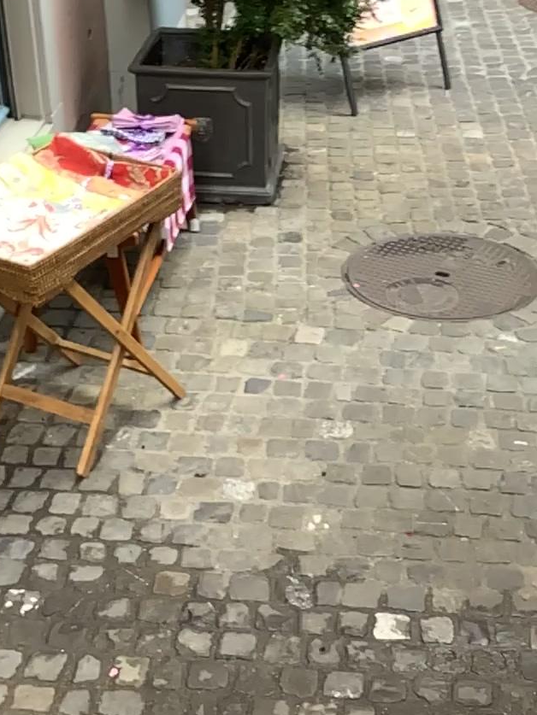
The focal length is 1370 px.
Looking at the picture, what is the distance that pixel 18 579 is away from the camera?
3.54m

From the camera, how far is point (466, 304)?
4.71 meters

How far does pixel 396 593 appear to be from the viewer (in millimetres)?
3484

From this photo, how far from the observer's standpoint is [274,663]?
3291 mm

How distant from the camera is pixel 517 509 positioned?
148 inches

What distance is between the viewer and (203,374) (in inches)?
172

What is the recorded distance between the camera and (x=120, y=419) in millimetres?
4163

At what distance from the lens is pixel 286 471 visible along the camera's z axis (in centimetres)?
394
